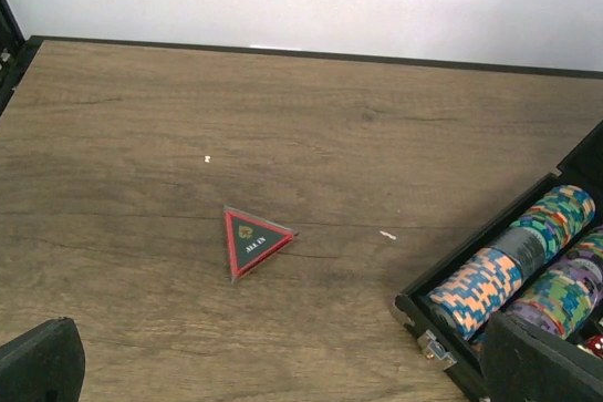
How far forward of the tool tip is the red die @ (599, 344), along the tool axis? 0.165m
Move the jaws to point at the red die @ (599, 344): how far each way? 0.234m to the right, 0.167m down
